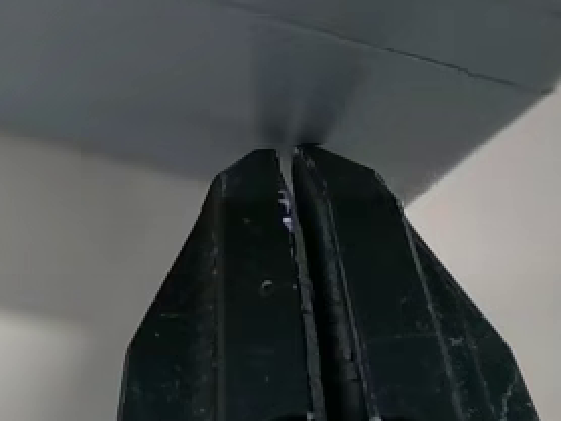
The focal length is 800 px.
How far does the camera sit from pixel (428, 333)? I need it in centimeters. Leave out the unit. 6.6
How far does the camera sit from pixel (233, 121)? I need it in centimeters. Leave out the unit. 9.3
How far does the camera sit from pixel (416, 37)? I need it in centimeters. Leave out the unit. 7.6
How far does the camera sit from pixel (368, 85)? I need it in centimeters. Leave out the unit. 8.3
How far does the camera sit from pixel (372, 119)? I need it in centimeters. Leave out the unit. 8.9
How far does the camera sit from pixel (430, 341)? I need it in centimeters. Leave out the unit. 6.5
